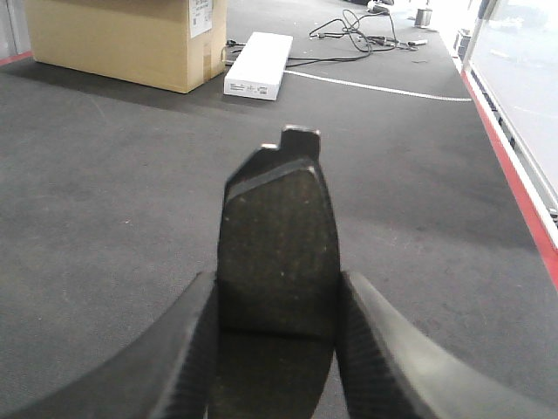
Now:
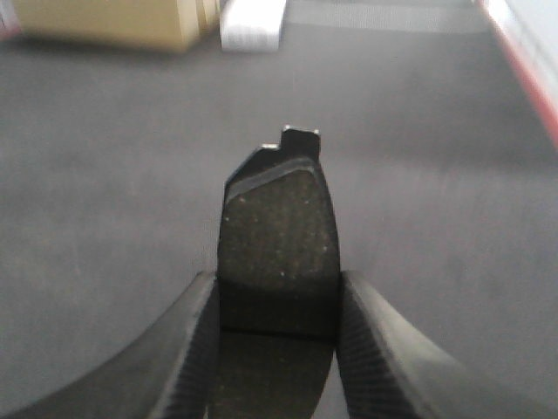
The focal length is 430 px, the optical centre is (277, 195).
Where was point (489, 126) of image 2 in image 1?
[464, 196]
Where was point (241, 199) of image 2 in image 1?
moved
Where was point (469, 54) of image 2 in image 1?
[451, 128]
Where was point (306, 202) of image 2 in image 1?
moved
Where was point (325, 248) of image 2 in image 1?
moved
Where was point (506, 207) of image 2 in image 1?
[475, 274]
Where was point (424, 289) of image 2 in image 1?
hidden
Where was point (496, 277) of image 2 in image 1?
[461, 339]
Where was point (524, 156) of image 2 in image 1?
[494, 228]
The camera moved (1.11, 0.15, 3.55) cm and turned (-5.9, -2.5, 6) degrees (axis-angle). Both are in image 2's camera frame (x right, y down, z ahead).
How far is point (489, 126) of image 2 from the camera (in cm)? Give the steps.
Same point in image 1: (464, 196)
Lens distortion: small
Corrected for the turn = (464, 196) rotated by (5.9, 2.5, -6) degrees = (485, 130)
Parallax in x = 485 - 489 = -4 px, too small to triangulate
Depth ≈ 72.8 cm
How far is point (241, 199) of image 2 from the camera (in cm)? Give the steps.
Same point in image 1: it moved, so can't triangulate
Depth ≈ 11.8 cm
